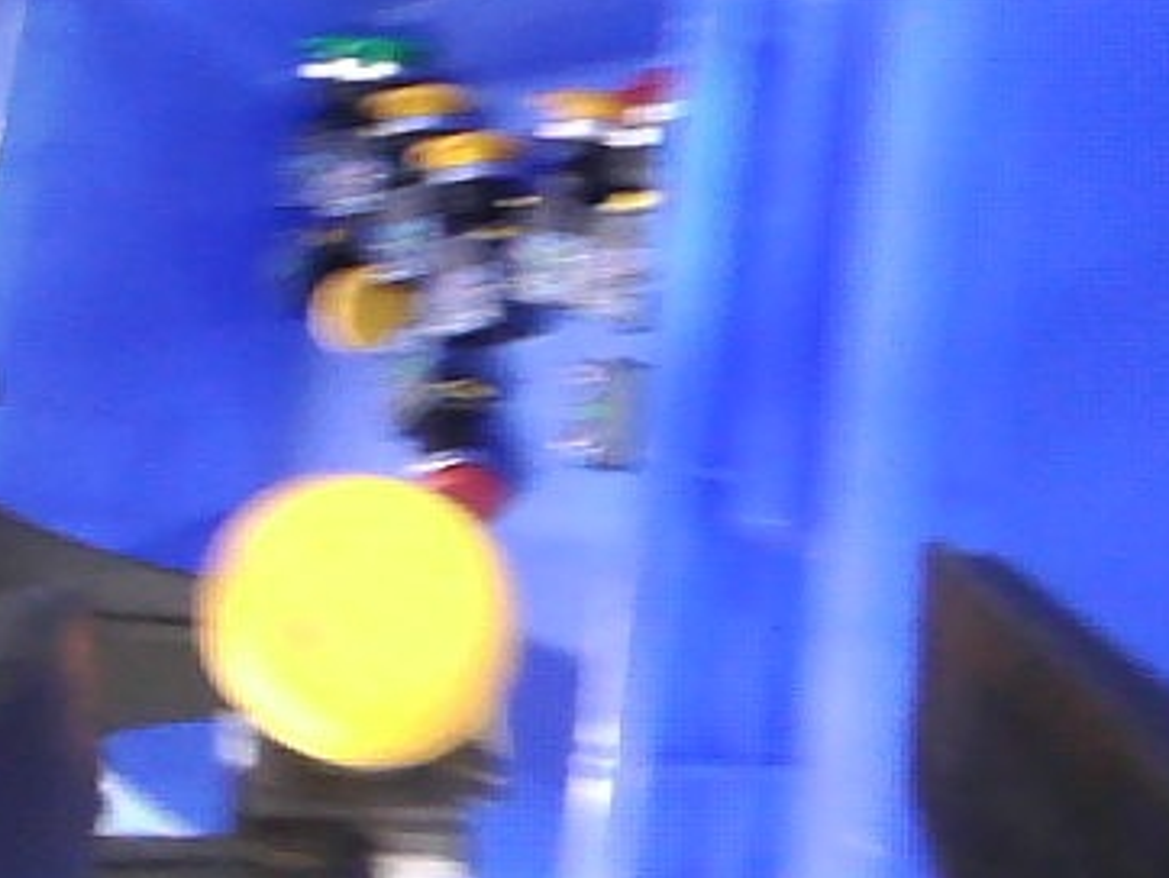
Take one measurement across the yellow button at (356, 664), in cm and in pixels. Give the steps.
Real span ≈ 3.6 cm
Edge pixels: (356, 476), (356, 766)
Apparent span = 766 − 476 = 290 px
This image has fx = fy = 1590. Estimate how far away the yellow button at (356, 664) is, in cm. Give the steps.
Distance from the camera = focal length × real span / apparent span = 1590 × 3.6 / 290 = 19.7 cm
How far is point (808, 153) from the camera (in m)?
0.30
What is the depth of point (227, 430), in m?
0.69
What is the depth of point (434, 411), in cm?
58.5
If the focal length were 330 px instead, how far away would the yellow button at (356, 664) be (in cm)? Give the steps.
Distance from the camera = focal length × real span / apparent span = 330 × 3.6 / 290 = 4.1 cm
